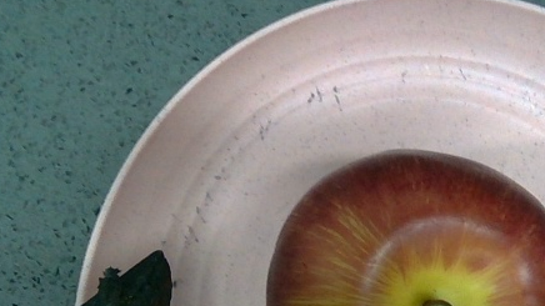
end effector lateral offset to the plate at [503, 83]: 5.9 centimeters to the right
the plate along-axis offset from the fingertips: 10.7 centimeters
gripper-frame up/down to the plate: 0.3 centimeters up
